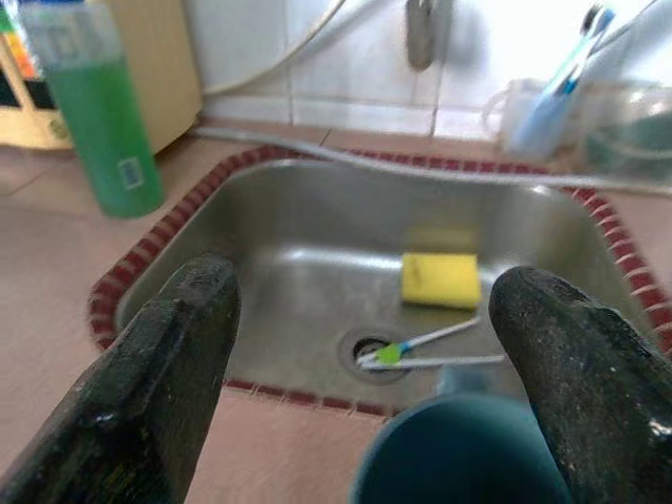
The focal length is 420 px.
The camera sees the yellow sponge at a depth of 52.5 cm.
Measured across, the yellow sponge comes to 9.4 cm.
